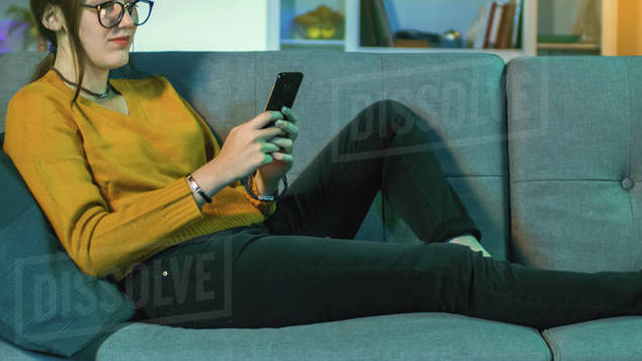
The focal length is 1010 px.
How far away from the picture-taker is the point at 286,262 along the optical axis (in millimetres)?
1677

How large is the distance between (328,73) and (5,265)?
766 mm

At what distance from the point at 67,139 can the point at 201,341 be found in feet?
1.38

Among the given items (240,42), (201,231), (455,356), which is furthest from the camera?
(240,42)

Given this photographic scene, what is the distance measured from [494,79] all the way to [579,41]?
2.73 metres

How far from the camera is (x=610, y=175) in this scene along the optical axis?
2.01m

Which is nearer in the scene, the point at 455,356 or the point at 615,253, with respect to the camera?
the point at 455,356

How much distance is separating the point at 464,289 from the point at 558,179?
471mm

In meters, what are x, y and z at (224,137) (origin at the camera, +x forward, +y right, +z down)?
(2.07, -0.19, -0.09)

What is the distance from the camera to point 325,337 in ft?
5.20

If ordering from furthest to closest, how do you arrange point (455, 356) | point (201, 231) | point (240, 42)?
point (240, 42)
point (201, 231)
point (455, 356)

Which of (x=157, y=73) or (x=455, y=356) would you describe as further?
(x=157, y=73)

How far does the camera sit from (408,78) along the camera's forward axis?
2.08m

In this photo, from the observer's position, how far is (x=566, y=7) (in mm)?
4829

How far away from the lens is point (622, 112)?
2.01m

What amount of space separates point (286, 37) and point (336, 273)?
3230mm

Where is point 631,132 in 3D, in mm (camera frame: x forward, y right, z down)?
(2007, 630, -97)

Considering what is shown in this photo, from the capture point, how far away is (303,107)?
2074 mm

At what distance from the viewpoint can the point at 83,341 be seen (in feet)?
5.21

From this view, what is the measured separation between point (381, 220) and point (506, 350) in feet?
1.94

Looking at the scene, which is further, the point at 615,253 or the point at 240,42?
the point at 240,42

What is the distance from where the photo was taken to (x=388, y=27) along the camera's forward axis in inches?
188

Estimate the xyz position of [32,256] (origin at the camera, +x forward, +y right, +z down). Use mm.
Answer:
(1636, -446, 118)
